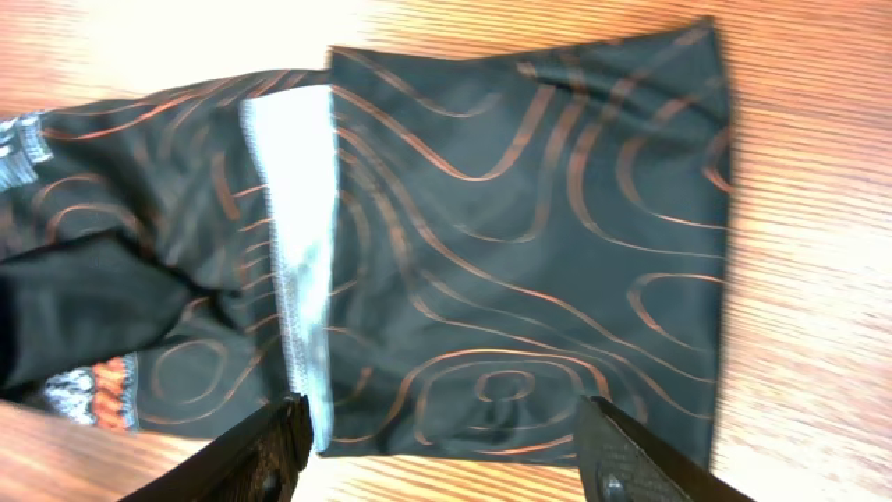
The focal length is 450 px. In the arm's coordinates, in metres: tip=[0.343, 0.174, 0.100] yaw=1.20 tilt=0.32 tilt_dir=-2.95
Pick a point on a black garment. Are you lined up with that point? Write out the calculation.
Black garment: at (527, 267)
Going straight down, the gripper lands at: (485, 290)
Offset right in the picture ≈ 0.018 m
Offset up in the picture ≈ 0.011 m
Picture right, in the arm's axes = (cos(yaw), sin(yaw)) = (cos(1.20), sin(1.20)) = (0.362, 0.932)
Picture up, in the arm's axes = (-sin(yaw), cos(yaw)) = (-0.932, 0.362)
Move = offset right · picture right + offset up · picture up = 0.018 · (0.362, 0.932) + 0.011 · (-0.932, 0.362) = (-0.004, 0.021) m
Goal = tip + move = (0.343, 0.174) + (-0.004, 0.021) = (0.339, 0.195) m
Length of the move = √((-0.004)² + 0.021²) = 0.021 m
Lined up (within 0.02 m)? 0.021 ≥ 0.02, so no
